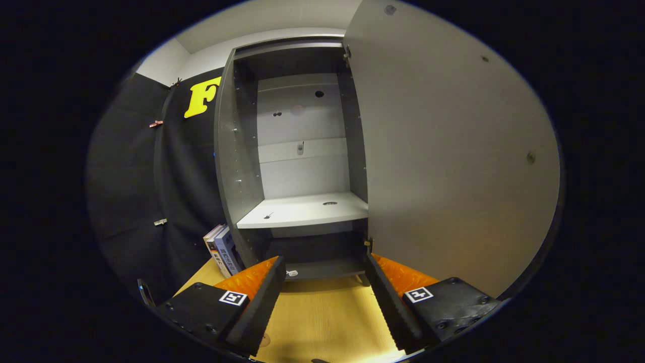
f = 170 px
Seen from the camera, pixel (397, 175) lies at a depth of 0.271 m.
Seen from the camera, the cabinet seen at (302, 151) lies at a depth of 0.560 m.
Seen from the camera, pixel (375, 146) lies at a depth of 0.333 m.
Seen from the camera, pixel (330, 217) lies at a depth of 0.369 m.
